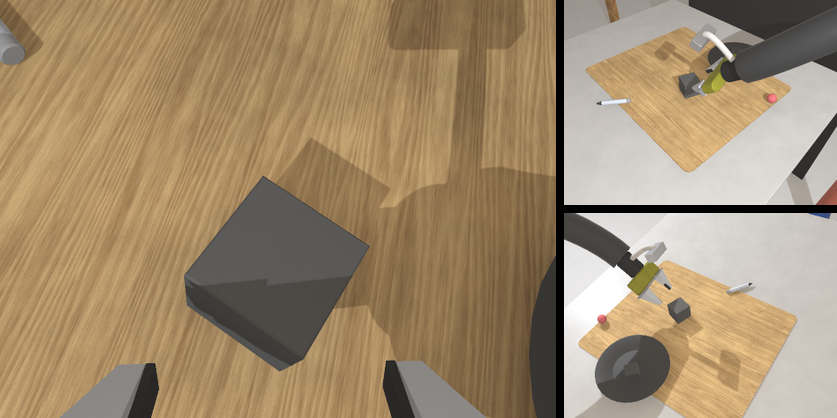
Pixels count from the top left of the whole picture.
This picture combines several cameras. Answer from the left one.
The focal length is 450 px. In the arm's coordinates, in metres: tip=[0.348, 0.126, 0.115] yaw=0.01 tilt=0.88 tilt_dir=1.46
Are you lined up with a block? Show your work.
Block: pixel (274, 274)
Going straight down, the gripper lands at: (246, 387)
Offset right in the image ~ 0.004 m
Offset up in the image ~ 0.033 m
Image right, in the arm's axes = (cos(yaw), sin(yaw)) = (cos(0.01), sin(0.01)) = (1.000, 0.010)
Image up, in the arm's axes = (-sin(yaw), cos(yaw)) = (-0.010, 1.000)
Move = offset right * image right + offset up * image up = 0.004 * (1.000, 0.010) + 0.033 * (-0.010, 1.000) = (0.004, 0.033) m
New position = tip + move = (0.348, 0.126) + (0.004, 0.033) = (0.352, 0.159) m
Distance to move = sqrt(0.004**2 + 0.033**2) = 0.033 m
Lined up (within 0.02 m)? 0.033 >= 0.02, so no
